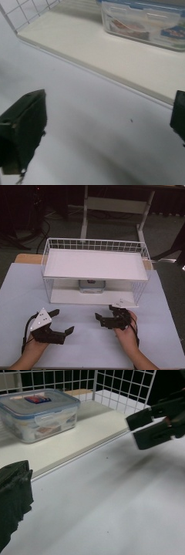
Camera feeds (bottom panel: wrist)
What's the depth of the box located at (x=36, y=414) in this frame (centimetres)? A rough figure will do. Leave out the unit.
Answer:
24
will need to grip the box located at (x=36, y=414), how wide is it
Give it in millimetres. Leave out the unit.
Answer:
127
